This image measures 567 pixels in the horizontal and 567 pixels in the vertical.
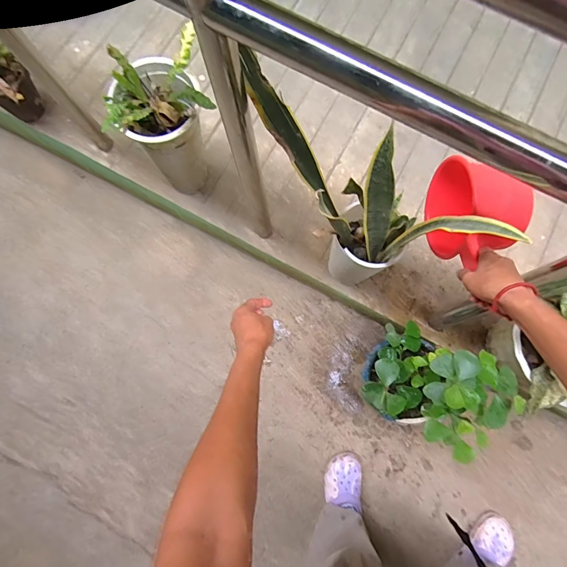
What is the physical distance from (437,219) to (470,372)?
324 millimetres

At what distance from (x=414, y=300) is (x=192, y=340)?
74.1 centimetres

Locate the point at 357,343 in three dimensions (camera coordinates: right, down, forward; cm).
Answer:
(24.7, 20.0, 121.3)

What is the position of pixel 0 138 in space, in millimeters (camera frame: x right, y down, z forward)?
(-1133, -580, 1451)

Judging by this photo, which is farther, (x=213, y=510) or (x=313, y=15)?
(x=313, y=15)

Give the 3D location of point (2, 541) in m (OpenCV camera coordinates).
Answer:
(-0.882, 0.811, 1.138)

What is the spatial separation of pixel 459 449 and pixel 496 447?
1.410 ft

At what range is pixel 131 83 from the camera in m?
0.800

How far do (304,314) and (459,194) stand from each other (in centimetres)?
68.4

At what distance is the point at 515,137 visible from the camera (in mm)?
380

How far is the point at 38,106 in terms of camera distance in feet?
3.831

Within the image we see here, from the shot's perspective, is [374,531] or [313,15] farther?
[313,15]

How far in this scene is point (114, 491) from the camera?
1.133m

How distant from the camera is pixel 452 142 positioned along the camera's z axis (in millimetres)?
404

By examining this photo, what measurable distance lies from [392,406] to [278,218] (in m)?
0.639

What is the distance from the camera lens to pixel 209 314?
1.257 metres

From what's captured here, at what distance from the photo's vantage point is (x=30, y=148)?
142.6 centimetres

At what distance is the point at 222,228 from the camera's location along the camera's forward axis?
113.2 centimetres

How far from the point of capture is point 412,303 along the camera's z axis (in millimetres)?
1109

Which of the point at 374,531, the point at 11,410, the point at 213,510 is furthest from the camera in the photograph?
the point at 11,410

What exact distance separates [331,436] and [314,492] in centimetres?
17.4

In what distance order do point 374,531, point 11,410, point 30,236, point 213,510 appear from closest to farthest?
point 213,510, point 374,531, point 11,410, point 30,236

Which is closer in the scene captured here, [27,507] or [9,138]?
[27,507]
